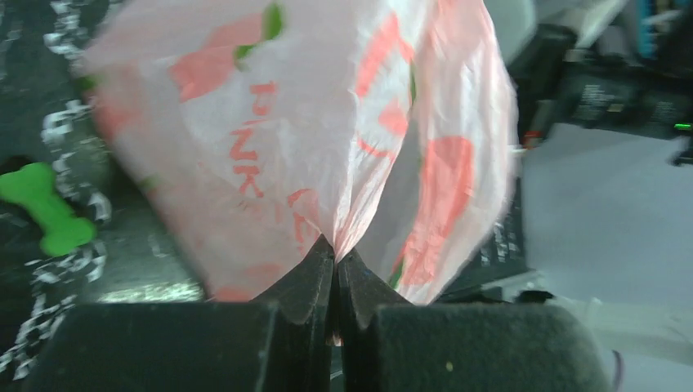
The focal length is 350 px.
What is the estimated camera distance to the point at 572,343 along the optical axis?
0.102 ft

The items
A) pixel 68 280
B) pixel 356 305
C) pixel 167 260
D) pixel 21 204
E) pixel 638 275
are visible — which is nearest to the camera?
pixel 356 305

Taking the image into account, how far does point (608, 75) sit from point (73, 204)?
0.456m

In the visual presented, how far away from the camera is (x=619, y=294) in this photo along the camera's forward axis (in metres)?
0.730

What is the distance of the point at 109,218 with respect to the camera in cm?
31.9

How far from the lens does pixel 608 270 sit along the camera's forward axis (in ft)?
2.436

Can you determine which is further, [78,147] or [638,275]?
[638,275]

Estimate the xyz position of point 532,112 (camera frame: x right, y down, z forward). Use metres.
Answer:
(0.168, -0.076, 0.306)

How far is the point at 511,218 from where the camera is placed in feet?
2.573

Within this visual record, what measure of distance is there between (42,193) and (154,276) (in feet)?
0.384

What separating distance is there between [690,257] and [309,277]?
85.4 cm

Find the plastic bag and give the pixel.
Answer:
(270, 147)

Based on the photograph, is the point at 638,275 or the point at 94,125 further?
the point at 638,275

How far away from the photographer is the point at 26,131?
0.933 feet

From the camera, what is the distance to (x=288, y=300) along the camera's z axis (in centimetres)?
7.9

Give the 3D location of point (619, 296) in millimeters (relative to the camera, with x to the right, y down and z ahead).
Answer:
(585, 202, 729)

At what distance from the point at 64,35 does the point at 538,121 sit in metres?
0.417

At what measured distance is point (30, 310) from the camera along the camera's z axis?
28.4 cm
